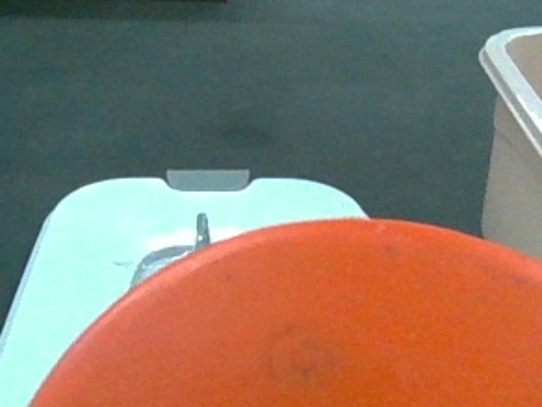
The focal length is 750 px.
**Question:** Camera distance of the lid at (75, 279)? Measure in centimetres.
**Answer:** 47.4 centimetres

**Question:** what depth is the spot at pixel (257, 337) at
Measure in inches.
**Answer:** 3.0 inches

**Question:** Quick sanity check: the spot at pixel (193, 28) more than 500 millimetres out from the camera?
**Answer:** yes

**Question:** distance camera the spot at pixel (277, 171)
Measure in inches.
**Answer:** 25.9 inches

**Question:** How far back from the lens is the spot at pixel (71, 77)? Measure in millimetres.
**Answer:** 846 millimetres

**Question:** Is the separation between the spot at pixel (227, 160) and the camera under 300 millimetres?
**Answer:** no

